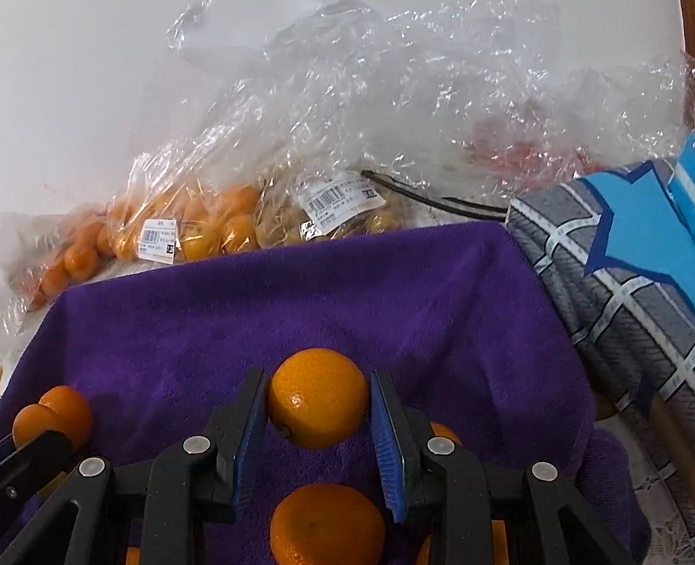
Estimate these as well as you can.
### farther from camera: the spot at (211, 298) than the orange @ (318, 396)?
yes

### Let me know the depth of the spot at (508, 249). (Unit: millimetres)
Around 169 mm.

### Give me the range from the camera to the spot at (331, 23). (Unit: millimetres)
249 mm, roughly.

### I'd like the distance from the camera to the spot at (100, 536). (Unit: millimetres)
42 mm, roughly.

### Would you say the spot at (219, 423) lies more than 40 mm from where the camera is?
yes

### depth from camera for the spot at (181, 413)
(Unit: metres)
It's about 0.164 m away.

